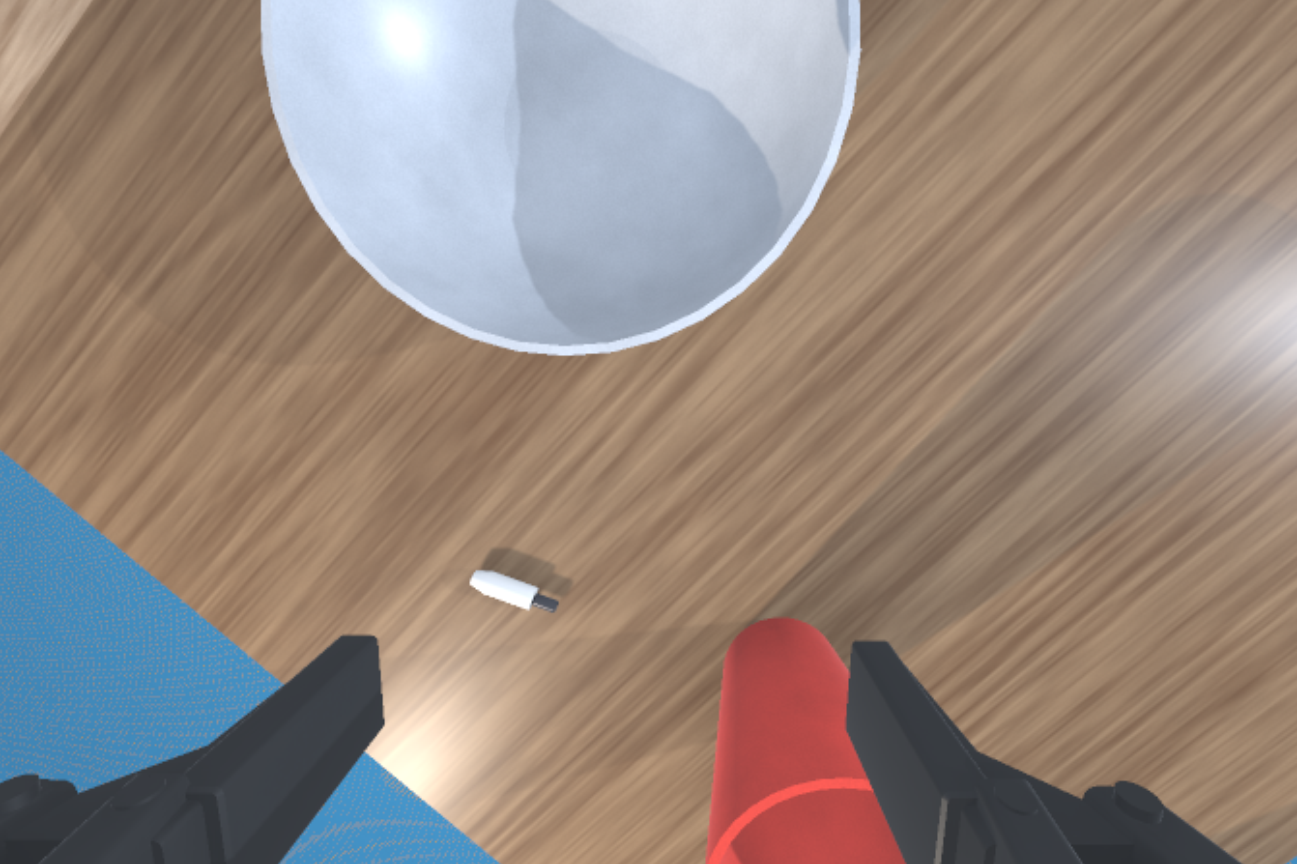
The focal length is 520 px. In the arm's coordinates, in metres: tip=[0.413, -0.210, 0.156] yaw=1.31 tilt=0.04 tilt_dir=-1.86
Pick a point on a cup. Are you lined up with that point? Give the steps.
Cup: pixel (808, 841)
Spot straight below the gripper: (660, 494)
Offset right in the image ≈ 0.059 m
Offset up in the image ≈ -0.111 m
Image right, in the arm's axes = (cos(yaw), sin(yaw)) = (cos(1.31), sin(1.31)) = (0.258, 0.966)
Image up, in the arm's axes = (-sin(yaw), cos(yaw)) = (-0.966, 0.258)
Move = offset right · image right + offset up · image up = 0.059 · (0.258, 0.966) + (-0.111) · (-0.966, 0.258) = (0.122, 0.028) m
New position = tip + move = (0.413, -0.210) + (0.122, 0.028) = (0.535, -0.182) m
Length of the move = √(0.122² + 0.028²) = 0.125 m
Lined up (within 0.02 m)? 0.125 ≥ 0.02, so no
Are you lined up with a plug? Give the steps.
Plug: pixel (511, 590)
Spot straight below the gripper: (660, 494)
Offset right in the image ≈ -0.064 m
Offset up in the image ≈ -0.042 m
Image right, in the arm's axes = (cos(yaw), sin(yaw)) = (cos(1.31), sin(1.31)) = (0.258, 0.966)
Image up, in the arm's axes = (-sin(yaw), cos(yaw)) = (-0.966, 0.258)
Move = offset right · image right + offset up · image up = -0.064 · (0.258, 0.966) + (-0.042) · (-0.966, 0.258) = (0.024, -0.073) m
New position = tip + move = (0.413, -0.210) + (0.024, -0.073) = (0.437, -0.283) m
Length of the move = √(0.024² + (-0.073)²) = 0.077 m
Lined up (within 0.02 m)? 0.077 ≥ 0.02, so no
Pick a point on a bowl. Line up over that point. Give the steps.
Bowl: pixel (561, 103)
Spot straight below the gripper: (660, 494)
Offset right in the image ≈ -0.040 m
Offset up in the image ≈ 0.155 m
Image right, in the arm's axes = (cos(yaw), sin(yaw)) = (cos(1.31), sin(1.31)) = (0.258, 0.966)
Image up, in the arm's axes = (-sin(yaw), cos(yaw)) = (-0.966, 0.258)
Move = offset right · image right + offset up · image up = -0.040 · (0.258, 0.966) + 0.155 · (-0.966, 0.258) = (-0.160, 0.001) m
New position = tip + move = (0.413, -0.210) + (-0.160, 0.001) = (0.253, -0.209) m
Length of the move = √((-0.160)² + 0.001²) = 0.160 m
Lined up before the move (within 0.02 m)? 0.160 ≥ 0.02, so no
